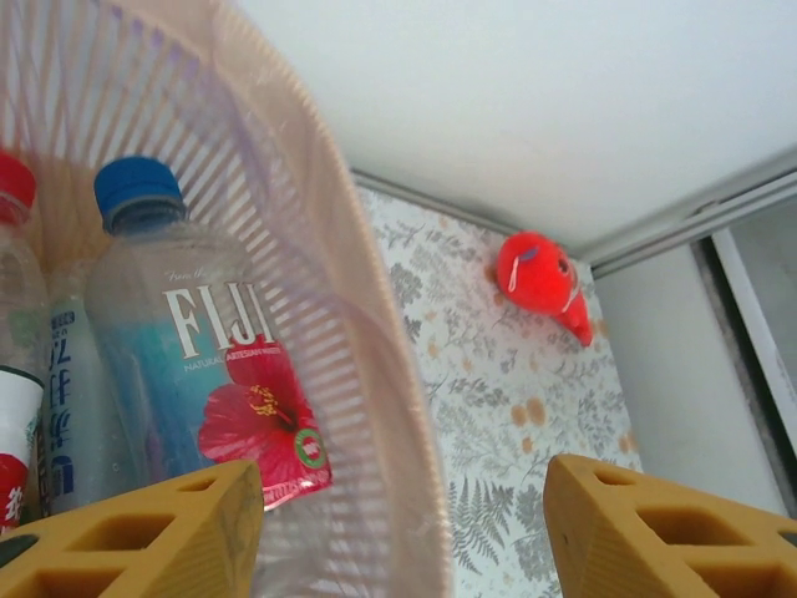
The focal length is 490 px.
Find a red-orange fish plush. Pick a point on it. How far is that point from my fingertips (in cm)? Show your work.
Where the fingertips would meet: pixel (403, 481), depth ≈ 9.3 cm
Red-orange fish plush: pixel (536, 273), depth ≈ 64.4 cm
Forward = object depth - fingertip depth = 64.4 - 9.3 = 55.1 cm
Right of the fingertips ≈ 18.6 cm
Down from the fingertips ≈ -6.9 cm
Total distance = √(forward² + right² + down²) = √(55.1² + 18.6² + (-6.9)²) = 58.6 cm
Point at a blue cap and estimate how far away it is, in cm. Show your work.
Location: (126, 181)
Edge pixels: (96, 199), (174, 178)
Size in pixels = √((174 - 96)² + (199 - 178)²) = 81 px
Real size ≈ 2.8 cm
Depth = focal length · real size / size in pixels = 490 · 2.8 / 81 = 16.9 cm
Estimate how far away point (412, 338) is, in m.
0.576
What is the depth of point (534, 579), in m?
0.563
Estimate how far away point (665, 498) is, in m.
0.072
